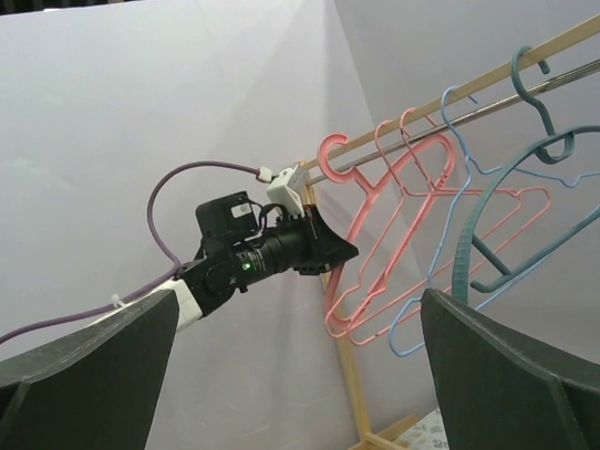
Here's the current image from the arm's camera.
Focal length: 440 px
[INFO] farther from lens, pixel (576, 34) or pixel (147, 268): Pixel (147, 268)
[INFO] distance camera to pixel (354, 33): 36.6 inches
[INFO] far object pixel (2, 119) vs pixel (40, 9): Pixel (40, 9)
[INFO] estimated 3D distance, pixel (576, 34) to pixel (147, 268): 25.9 inches
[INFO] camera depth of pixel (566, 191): 26.1 inches
